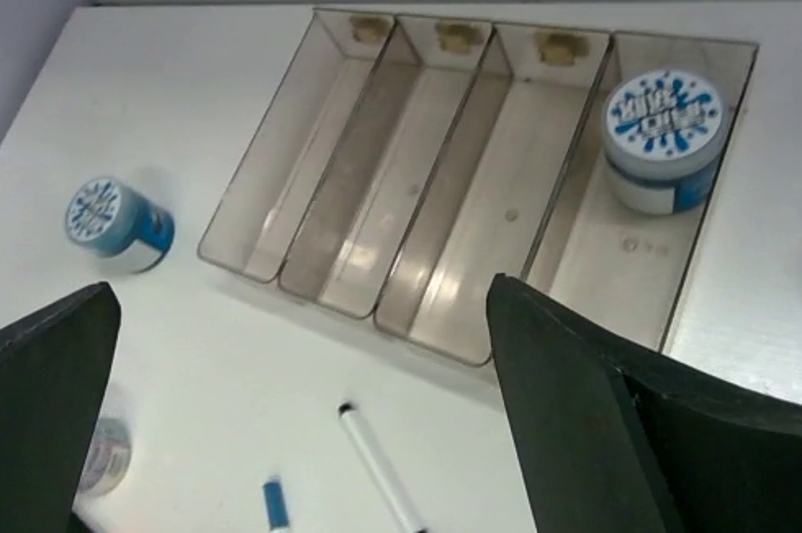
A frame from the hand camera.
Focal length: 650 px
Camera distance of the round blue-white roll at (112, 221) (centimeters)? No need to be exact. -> About 52 cm from the camera.
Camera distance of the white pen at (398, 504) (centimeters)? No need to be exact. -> About 40 cm from the camera.
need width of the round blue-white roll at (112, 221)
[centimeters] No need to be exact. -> Somewhere near 6 cm.
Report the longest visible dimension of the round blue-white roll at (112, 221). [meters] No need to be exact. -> Probably 0.09 m.
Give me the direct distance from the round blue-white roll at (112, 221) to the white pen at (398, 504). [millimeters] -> approx 305 mm
